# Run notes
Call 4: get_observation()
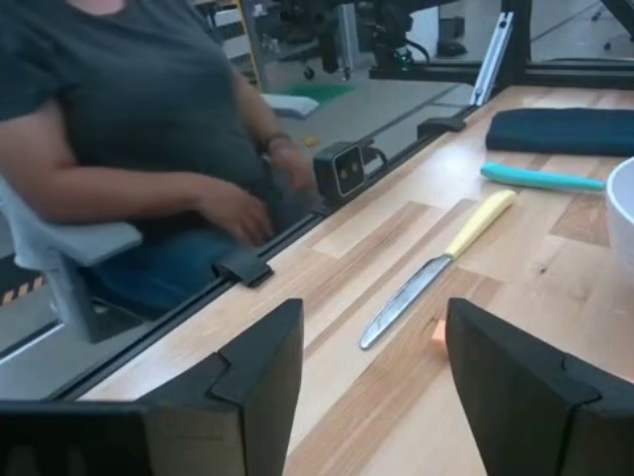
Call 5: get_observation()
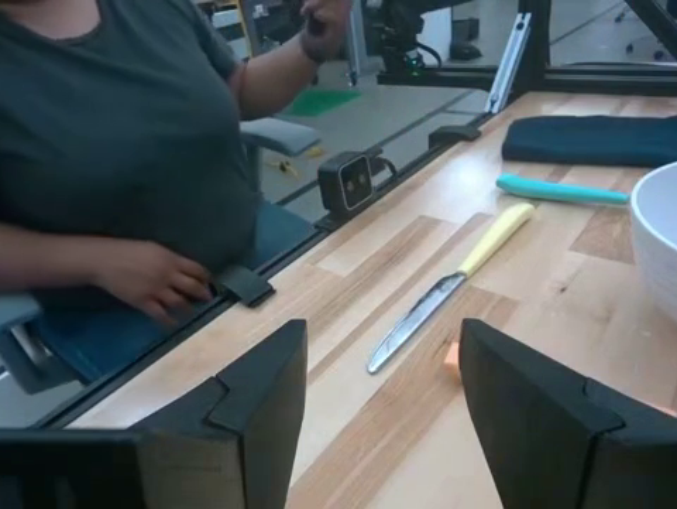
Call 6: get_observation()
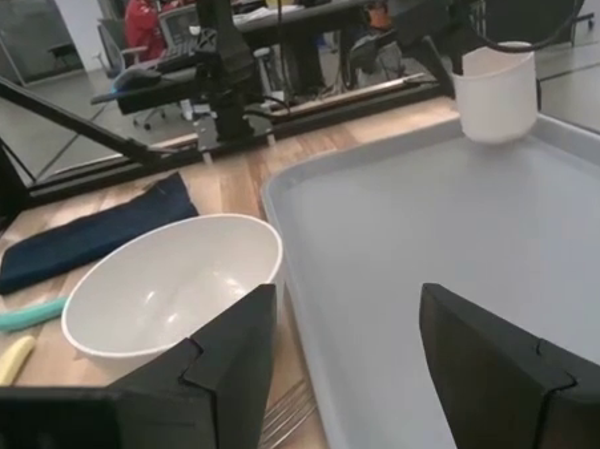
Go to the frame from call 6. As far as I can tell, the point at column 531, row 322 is 28 centimetres from the camera.
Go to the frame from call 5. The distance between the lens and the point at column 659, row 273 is 23 centimetres.
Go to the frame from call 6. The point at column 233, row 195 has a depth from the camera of 57 centimetres.
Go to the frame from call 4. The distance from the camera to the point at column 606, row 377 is 6 centimetres.
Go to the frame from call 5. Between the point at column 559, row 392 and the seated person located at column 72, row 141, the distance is 46 centimetres.
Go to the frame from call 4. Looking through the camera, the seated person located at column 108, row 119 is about 51 centimetres away.
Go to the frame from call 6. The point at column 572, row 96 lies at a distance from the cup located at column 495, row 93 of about 306 centimetres.
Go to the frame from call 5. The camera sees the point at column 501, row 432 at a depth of 8 centimetres.
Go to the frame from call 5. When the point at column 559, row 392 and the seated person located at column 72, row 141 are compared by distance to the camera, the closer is the point at column 559, row 392.
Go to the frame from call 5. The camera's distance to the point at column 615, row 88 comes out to 63 centimetres.
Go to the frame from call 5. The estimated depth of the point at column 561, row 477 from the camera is 7 centimetres.
